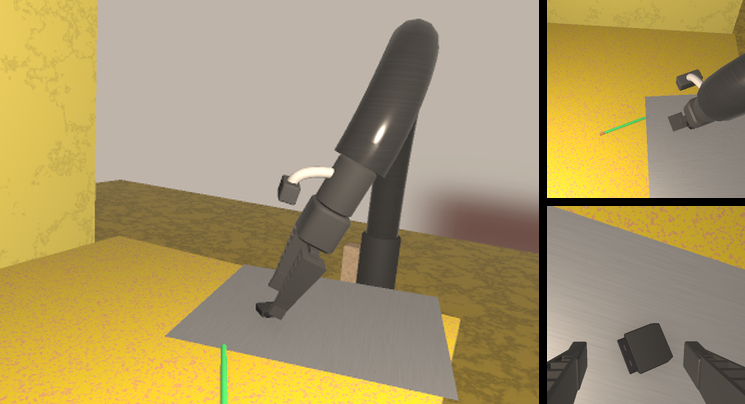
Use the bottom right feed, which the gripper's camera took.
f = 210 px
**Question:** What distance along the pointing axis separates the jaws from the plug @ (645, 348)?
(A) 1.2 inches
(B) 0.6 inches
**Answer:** B

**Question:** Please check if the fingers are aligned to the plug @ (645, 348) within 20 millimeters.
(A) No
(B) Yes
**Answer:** B

